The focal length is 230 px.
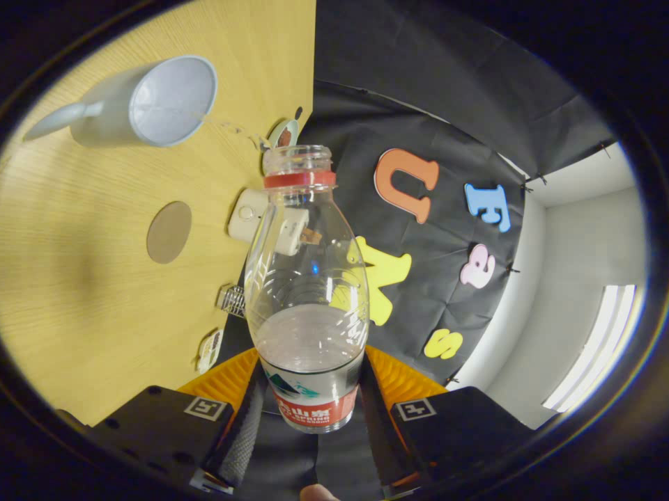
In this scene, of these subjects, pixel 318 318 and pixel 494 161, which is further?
pixel 494 161

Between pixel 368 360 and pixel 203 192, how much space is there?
1.183 feet

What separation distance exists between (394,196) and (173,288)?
2.732ft

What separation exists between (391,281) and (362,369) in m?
0.821

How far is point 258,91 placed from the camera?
1.030 feet

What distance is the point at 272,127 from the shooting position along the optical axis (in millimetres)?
467

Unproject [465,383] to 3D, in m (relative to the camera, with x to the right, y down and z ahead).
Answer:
(1.012, 1.107, 1.208)

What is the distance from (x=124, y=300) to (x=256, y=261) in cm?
25.9

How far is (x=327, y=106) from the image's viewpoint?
793 mm

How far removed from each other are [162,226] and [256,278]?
0.256 m

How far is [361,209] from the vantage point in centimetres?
85.3

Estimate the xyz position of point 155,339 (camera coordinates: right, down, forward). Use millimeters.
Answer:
(-308, 177, 276)

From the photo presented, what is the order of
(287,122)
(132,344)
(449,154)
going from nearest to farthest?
1. (132,344)
2. (287,122)
3. (449,154)

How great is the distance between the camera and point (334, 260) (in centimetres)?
9.2

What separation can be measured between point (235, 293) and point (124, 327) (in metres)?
0.355

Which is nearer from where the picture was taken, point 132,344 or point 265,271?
point 265,271

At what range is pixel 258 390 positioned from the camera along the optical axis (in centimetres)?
8.8

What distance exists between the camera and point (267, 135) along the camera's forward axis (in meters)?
0.461

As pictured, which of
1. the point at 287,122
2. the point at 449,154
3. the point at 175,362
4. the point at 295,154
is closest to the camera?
the point at 295,154

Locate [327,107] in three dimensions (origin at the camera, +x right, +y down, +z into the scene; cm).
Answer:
(-1.0, -70.2, 79.6)

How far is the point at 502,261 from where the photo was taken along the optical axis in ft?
3.596

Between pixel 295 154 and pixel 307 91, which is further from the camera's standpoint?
pixel 307 91

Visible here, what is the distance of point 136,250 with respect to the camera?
8.01 inches
